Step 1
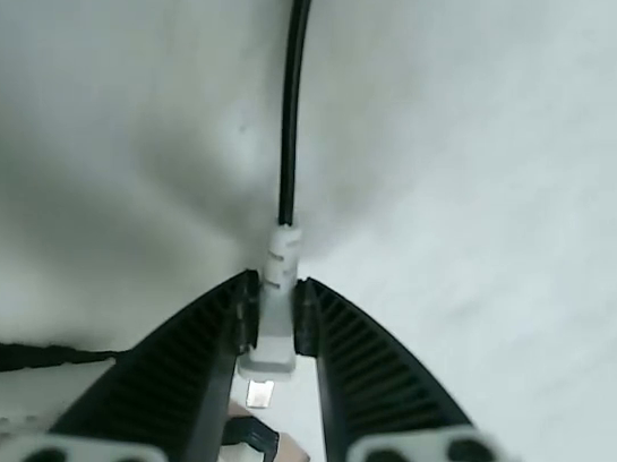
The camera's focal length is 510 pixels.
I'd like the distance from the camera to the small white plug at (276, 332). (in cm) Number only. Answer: 12.4
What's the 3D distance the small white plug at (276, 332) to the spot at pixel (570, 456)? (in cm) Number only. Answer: 10.6
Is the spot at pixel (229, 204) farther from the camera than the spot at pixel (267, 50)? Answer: yep
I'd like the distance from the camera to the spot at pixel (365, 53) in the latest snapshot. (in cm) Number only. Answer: 9.8
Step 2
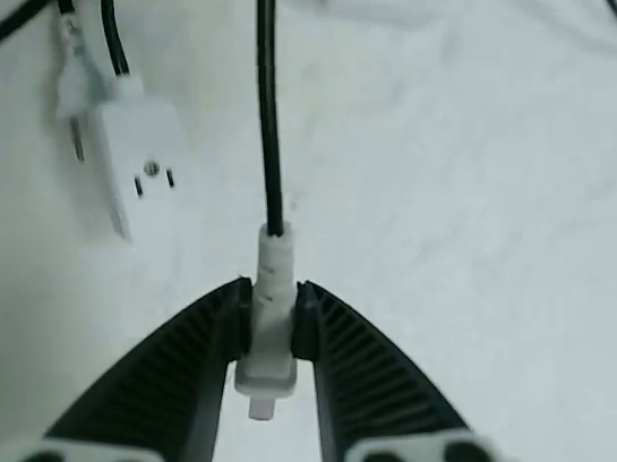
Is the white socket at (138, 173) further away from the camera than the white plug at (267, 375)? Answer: yep
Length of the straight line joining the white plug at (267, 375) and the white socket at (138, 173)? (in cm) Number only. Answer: 10.9
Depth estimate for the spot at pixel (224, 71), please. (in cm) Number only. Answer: 20.5
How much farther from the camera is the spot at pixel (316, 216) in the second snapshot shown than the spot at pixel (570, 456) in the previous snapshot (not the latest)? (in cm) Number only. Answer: 5.5
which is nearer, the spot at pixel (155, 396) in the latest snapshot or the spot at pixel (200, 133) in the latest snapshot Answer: spot at pixel (155, 396) in the latest snapshot
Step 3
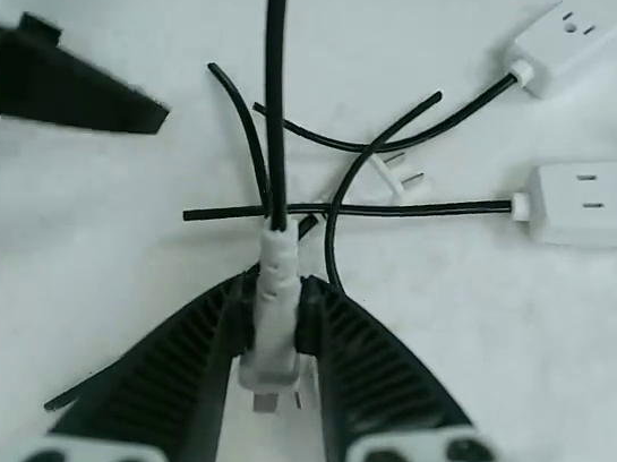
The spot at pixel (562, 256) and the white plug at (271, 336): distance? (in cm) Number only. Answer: 14.0
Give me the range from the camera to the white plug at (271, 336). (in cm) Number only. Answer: 12.6
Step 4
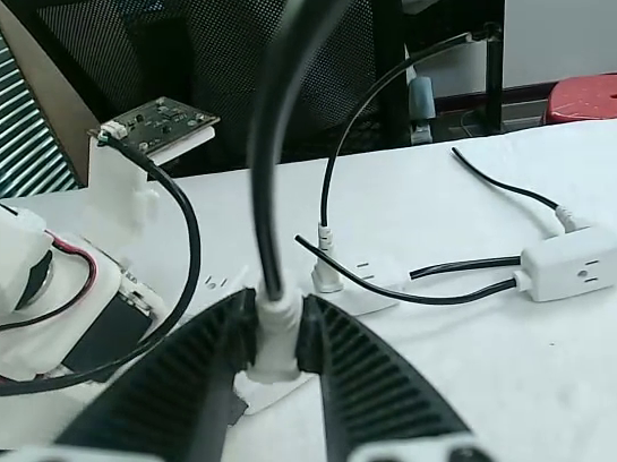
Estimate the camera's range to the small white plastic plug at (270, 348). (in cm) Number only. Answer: 12.4
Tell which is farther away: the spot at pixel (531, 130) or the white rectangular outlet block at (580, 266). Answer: spot at pixel (531, 130)
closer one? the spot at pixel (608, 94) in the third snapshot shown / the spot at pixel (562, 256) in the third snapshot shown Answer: spot at pixel (562, 256) in the third snapshot shown
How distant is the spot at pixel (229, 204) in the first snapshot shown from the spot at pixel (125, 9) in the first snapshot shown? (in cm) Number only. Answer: 4.6
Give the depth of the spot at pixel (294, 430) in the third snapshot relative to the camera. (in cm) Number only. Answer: 18.3
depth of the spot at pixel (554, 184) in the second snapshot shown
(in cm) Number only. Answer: 23.2
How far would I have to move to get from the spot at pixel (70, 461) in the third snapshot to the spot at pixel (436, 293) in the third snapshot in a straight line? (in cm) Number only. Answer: 15.8
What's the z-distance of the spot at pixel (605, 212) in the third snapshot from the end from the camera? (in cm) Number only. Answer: 23.7
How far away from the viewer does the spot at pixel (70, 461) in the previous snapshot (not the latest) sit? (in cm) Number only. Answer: 7.3
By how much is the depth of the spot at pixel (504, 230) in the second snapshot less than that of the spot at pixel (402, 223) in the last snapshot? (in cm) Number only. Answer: 14.0
